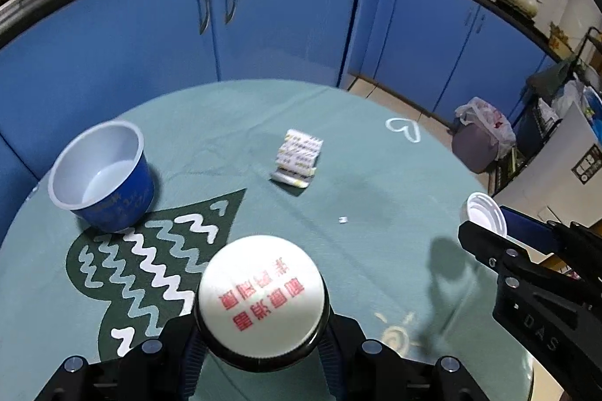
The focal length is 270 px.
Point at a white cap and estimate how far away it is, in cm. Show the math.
Pixel: (261, 296)
Edges: (200, 282), (322, 312)
Size in pixels = sqrt((322 - 200)^2 + (312 - 282)^2) = 126 px
Real size ≈ 4.0 cm
Depth = focal length * real size / size in pixels = 270 * 4.0 / 126 = 8.6 cm
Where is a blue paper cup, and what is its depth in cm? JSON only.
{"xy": [100, 179], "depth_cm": 21.4}
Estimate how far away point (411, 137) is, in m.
0.254
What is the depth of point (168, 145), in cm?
24.3
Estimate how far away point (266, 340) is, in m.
0.076
